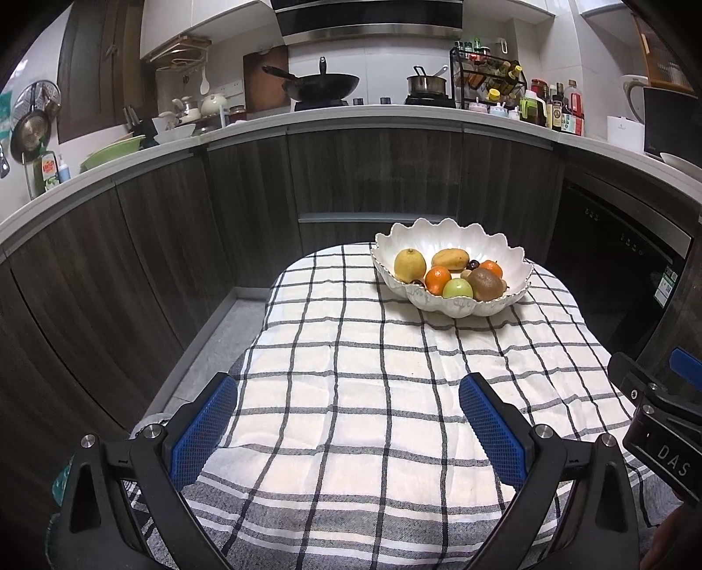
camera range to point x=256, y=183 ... 92 cm
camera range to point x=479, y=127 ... 68 cm
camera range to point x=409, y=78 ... 82 cm
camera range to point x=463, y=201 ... 85 cm
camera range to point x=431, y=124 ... 71 cm
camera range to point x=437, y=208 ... 89 cm
